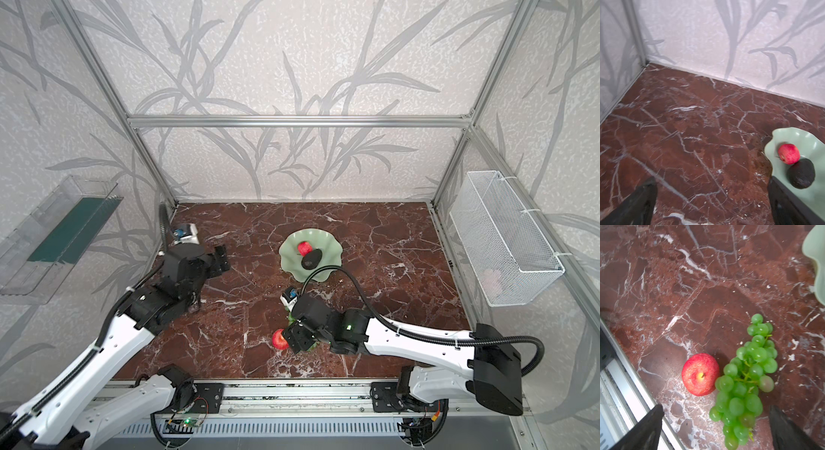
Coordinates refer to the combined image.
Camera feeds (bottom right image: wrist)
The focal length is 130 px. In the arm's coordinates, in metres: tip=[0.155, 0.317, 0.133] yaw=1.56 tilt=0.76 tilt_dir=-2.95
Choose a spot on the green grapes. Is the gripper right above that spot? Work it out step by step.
Green grapes: at (745, 381)
Where the gripper would land: (722, 397)
Gap right in the picture: about 0.029 m
Gap up in the picture: about 0.017 m
Picture right, in the arm's axes = (cos(yaw), sin(yaw)) = (cos(1.56), sin(1.56)) = (0.011, 1.000)
Picture up, in the arm's axes = (-sin(yaw), cos(yaw)) = (-1.000, 0.011)
Move = gap right * picture right + gap up * picture up = 0.029 * (0.011, 1.000) + 0.017 * (-1.000, 0.011) = (-0.017, 0.029) m
Goal = tip + move = (0.155, 0.317) + (-0.017, 0.029) = (0.138, 0.346) m
Distance to move = sqrt((-0.017)^2 + 0.029^2) = 0.034 m
Lined up (within 0.02 m)? 0.034 >= 0.02, so no
